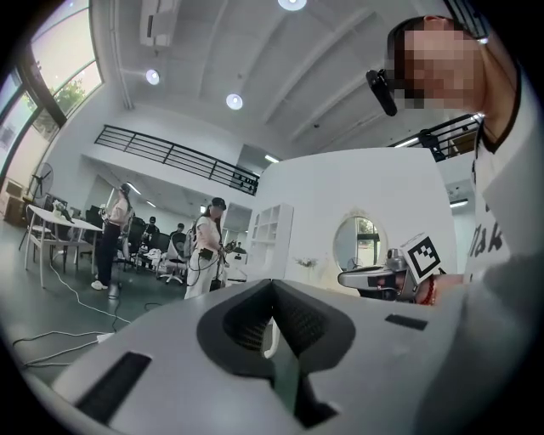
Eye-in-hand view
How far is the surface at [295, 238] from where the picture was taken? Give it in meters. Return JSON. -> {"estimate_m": 1.91}
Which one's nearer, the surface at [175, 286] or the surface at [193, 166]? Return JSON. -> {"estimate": "surface at [175, 286]"}
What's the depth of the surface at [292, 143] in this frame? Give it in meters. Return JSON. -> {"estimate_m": 5.78}
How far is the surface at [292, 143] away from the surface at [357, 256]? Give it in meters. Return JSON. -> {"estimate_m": 6.23}
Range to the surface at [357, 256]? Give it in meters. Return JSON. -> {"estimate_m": 1.04}
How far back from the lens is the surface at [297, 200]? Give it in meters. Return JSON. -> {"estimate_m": 2.16}
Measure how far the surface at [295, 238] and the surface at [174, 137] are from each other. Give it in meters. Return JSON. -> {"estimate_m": 4.82}
